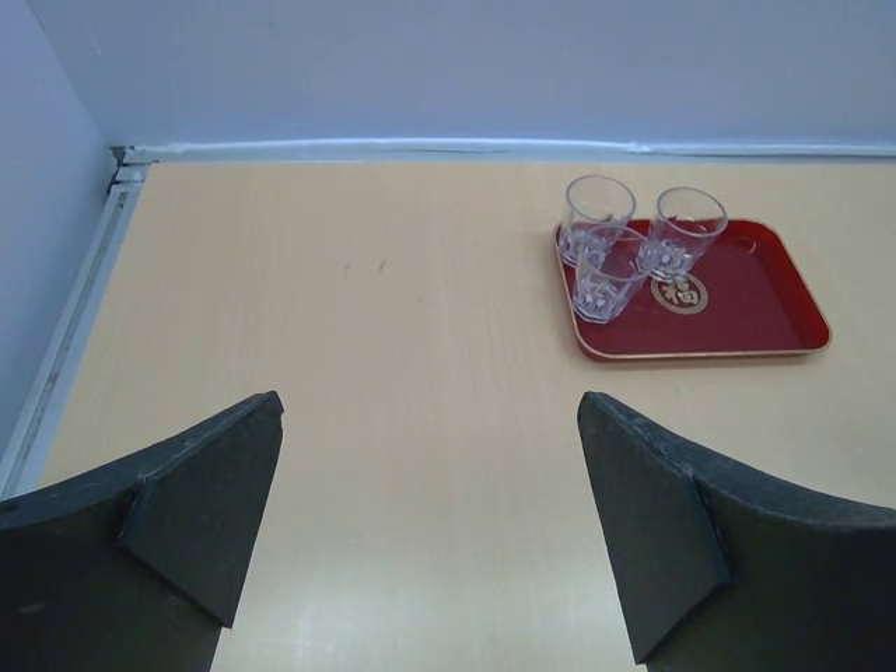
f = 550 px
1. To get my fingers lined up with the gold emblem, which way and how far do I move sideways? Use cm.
right 23.3 centimeters
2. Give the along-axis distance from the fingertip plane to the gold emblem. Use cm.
28.3 centimeters
